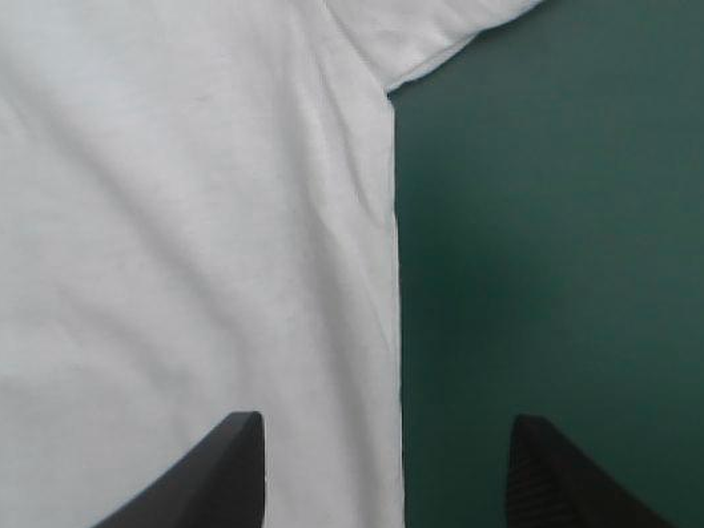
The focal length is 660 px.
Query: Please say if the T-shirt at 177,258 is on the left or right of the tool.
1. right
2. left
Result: 2.
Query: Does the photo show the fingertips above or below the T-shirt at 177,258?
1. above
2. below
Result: 2.
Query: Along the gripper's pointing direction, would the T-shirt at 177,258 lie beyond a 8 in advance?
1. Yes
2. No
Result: 2.
